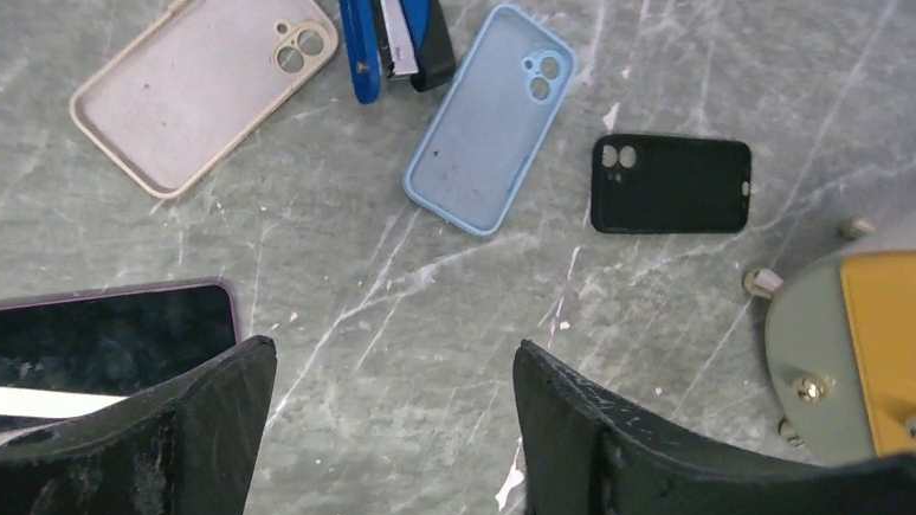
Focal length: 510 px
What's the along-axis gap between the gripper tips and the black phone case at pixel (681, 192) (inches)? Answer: approximately 9.5 inches
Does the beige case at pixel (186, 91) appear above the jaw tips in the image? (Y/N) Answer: Y
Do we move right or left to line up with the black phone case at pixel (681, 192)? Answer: right
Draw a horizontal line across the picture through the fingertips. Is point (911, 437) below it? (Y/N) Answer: Y
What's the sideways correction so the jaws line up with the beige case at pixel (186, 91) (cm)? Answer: 13.0 centimetres to the left
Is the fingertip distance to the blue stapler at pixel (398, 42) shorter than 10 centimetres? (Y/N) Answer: N
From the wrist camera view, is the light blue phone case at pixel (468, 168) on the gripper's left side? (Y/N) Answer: N
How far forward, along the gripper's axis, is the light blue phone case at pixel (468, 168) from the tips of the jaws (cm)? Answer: approximately 21.0 centimetres
